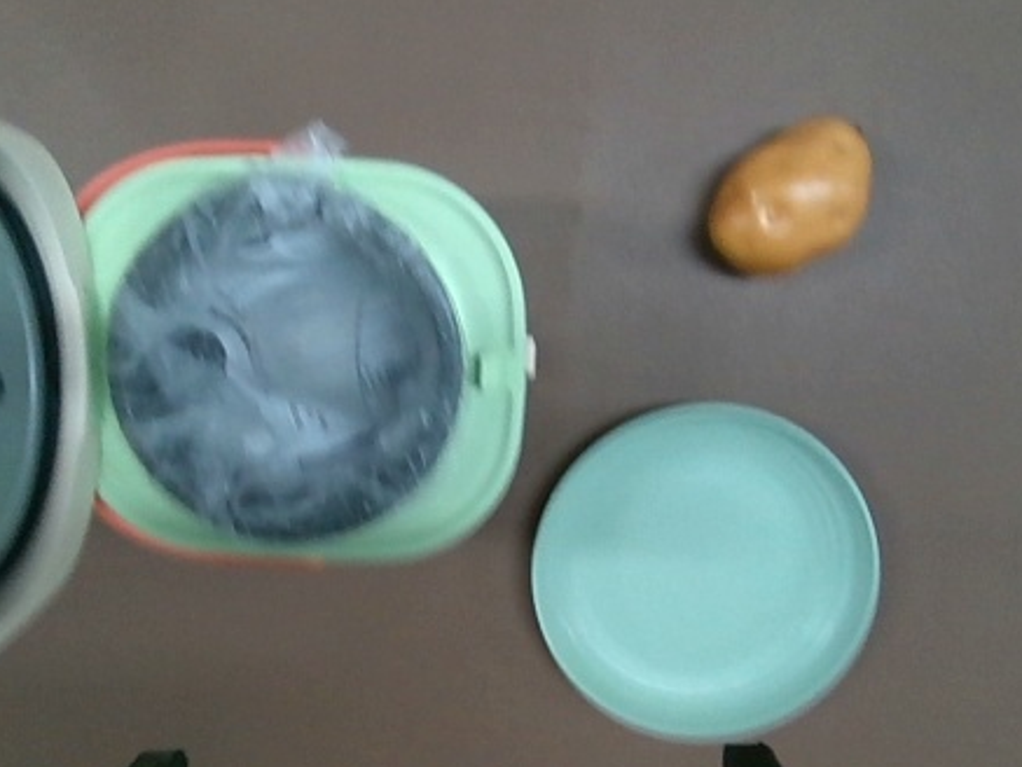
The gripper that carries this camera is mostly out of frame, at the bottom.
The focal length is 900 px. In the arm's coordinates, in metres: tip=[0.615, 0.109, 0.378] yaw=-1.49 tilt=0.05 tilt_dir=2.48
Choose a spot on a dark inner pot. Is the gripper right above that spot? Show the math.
Dark inner pot: at (284, 361)
Where the gripper would land: (530, 412)
Gap right in the image: about -0.086 m
Gap up in the image: about 0.048 m
Image right, in the arm's axes = (cos(yaw), sin(yaw)) = (cos(-1.49), sin(-1.49)) = (0.081, -0.997)
Image up, in the arm's axes = (-sin(yaw), cos(yaw)) = (0.997, 0.081)
Move = gap right * image right + gap up * image up = -0.086 * (0.081, -0.997) + 0.048 * (0.997, 0.081) = (0.041, 0.090) m
Target = tip + move = (0.615, 0.109) + (0.041, 0.090) = (0.656, 0.199) m
Length of the move = sqrt(0.041^2 + 0.090^2) = 0.099 m
Lined up (within 0.02 m)? 0.099 >= 0.02, so no
